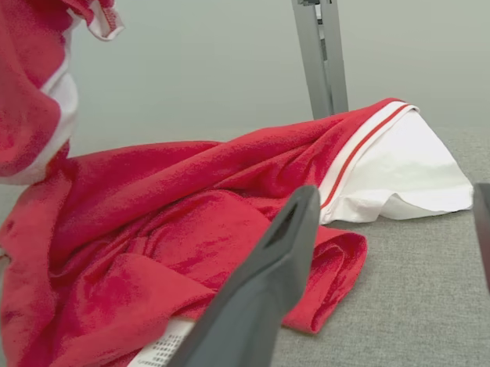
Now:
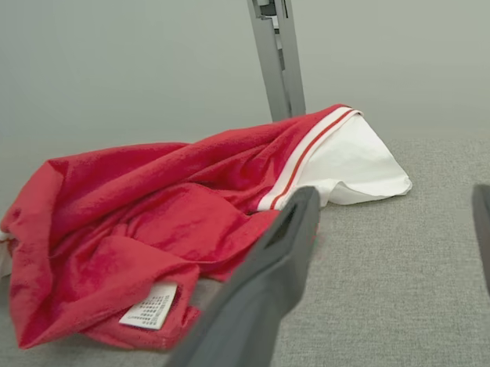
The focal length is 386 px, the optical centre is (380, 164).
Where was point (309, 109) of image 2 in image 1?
[354, 105]
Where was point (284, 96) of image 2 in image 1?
[326, 91]
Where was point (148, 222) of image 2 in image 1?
[169, 237]
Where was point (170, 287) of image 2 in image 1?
[188, 323]
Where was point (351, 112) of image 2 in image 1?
[406, 107]
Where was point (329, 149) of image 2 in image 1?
[379, 151]
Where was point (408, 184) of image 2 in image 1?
[473, 197]
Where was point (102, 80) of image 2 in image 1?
[141, 72]
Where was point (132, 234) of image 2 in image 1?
[151, 252]
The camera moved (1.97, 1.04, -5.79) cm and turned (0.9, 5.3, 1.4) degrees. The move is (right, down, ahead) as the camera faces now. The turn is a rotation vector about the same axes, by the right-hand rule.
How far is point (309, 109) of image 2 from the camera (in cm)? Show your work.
Match in image 1: (354, 105)
Lens distortion: small
With the camera's turn undone = (354, 105) rotated by (-0.9, -5.3, -1.4) degrees = (317, 112)
Disparity in x = 317 - 309 = 8 px, too small to triangulate
Estimated depth ≈ 80.4 cm
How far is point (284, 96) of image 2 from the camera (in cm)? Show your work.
Match in image 1: (326, 91)
Lens distortion: small
With the camera's turn undone = (326, 91) rotated by (-0.9, -5.3, -1.4) degrees = (287, 98)
Disparity in x = 287 - 284 = 3 px, too small to triangulate
Estimated depth ≈ 79.7 cm
